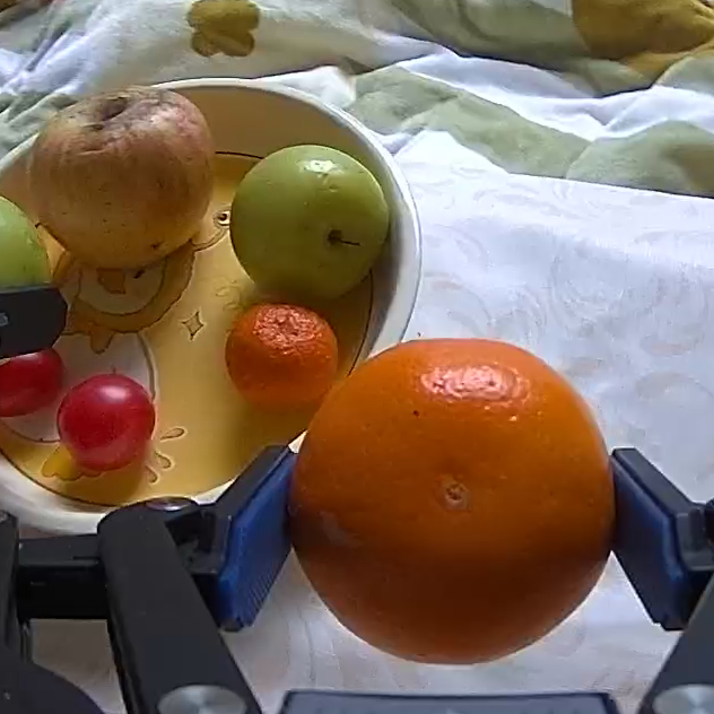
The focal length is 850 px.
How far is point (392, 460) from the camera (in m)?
0.117
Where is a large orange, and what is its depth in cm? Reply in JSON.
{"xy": [450, 489], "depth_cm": 11.5}
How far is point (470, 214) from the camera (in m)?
0.327
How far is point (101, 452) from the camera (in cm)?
24.3
